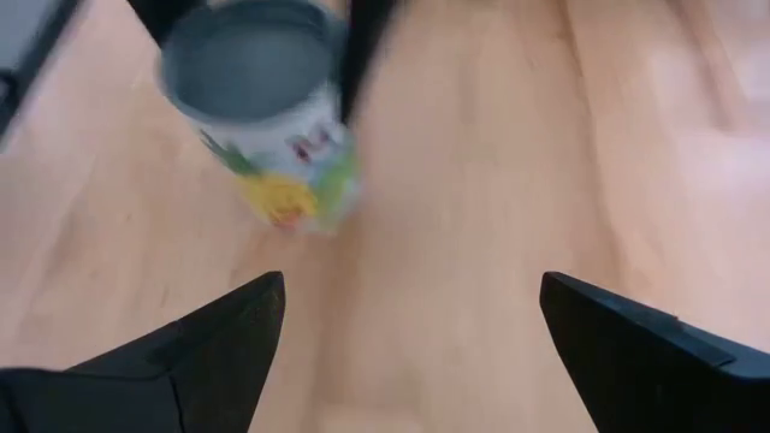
lateral correction for the can at (249, 52) (mm)	60 to the left
forward gap from fingertips along the tool axis to the can at (249, 52) (mm)	61
Wrist-cam up/down from the gripper axis toward the can at (249, 52)	up
